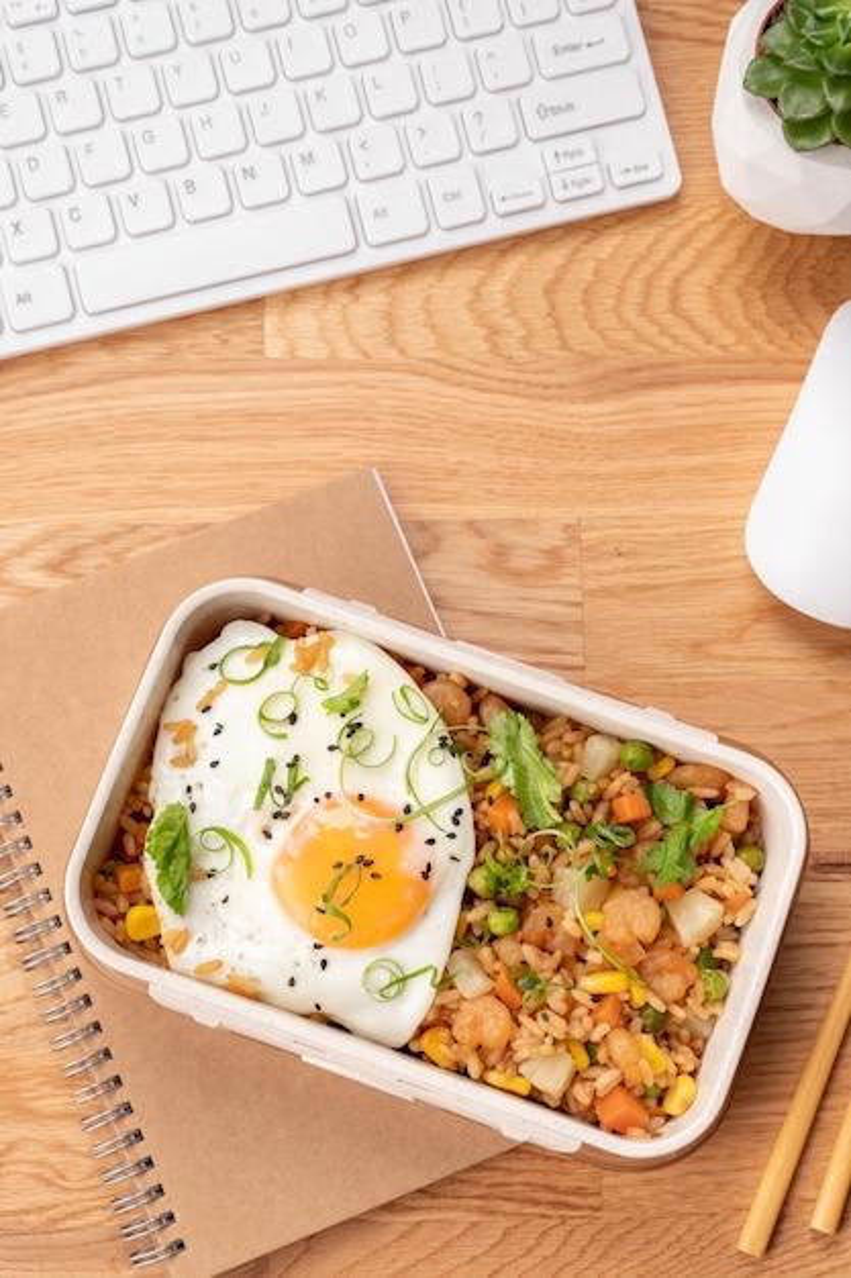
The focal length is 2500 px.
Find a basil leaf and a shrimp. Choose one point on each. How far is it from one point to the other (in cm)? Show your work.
Basil leaf: pixel (172, 854), depth ≈ 72.1 cm
Shrimp: pixel (629, 923), depth ≈ 72.6 cm
Offset in the image plane ≈ 13.4 cm
Depth offset = 72.6 - 72.1 = 0.5 cm
Total distance = sqrt(offset in the image plane^2 + depth offset^2) = sqrt(13.4^2 + 0.5^2) = 13.4 cm
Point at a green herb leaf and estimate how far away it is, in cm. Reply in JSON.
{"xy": [525, 768], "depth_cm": 72.5}
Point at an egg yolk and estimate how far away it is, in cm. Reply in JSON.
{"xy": [352, 874], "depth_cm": 72.8}
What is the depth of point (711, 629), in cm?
77.9
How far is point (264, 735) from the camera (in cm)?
73.2
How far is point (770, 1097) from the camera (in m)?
0.765
